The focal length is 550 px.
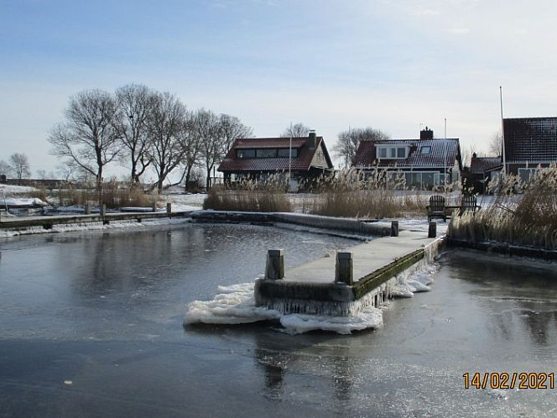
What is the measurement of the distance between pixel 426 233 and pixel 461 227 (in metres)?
1.24

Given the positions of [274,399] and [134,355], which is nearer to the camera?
[274,399]

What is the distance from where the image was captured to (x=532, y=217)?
11.7m

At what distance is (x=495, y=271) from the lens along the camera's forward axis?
10154 millimetres

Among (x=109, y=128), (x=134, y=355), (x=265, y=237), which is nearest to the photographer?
(x=134, y=355)

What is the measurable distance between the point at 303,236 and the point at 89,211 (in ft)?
32.6

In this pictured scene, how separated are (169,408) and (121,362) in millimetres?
1185

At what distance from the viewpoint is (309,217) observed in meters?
20.2

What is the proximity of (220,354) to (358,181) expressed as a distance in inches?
598

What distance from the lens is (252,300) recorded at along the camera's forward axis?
273 inches

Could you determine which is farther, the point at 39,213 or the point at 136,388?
the point at 39,213

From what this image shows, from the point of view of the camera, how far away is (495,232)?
1241 centimetres

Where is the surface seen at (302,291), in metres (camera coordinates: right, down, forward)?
(0.28, 0.96, 6.42)

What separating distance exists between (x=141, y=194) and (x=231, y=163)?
21315 mm

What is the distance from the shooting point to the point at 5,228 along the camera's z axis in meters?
16.7

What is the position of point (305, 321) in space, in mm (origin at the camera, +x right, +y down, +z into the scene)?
(305, 1262, 6206)

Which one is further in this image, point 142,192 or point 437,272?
point 142,192

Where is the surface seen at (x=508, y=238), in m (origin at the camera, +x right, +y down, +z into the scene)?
(5.02, 0.65, 12.07)

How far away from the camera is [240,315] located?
6.53 meters

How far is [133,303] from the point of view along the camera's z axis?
24.7 feet

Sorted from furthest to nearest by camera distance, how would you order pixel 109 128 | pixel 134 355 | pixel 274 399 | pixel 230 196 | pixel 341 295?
1. pixel 109 128
2. pixel 230 196
3. pixel 341 295
4. pixel 134 355
5. pixel 274 399

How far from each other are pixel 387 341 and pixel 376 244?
5.66 meters

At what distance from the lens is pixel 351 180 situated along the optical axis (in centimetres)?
2028
